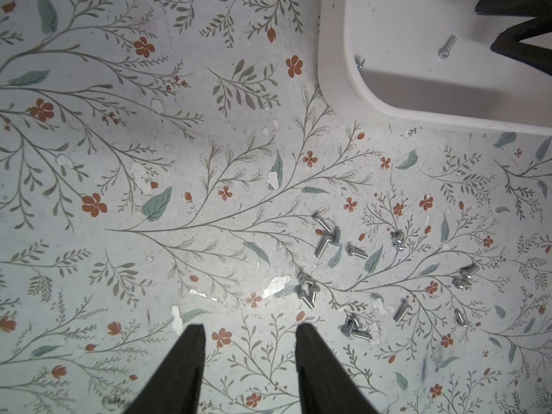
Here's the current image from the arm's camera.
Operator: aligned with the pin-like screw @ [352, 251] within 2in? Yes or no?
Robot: No
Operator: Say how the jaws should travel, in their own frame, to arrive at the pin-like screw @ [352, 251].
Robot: Right 3.8in; down 2.2in; forward 5.0in
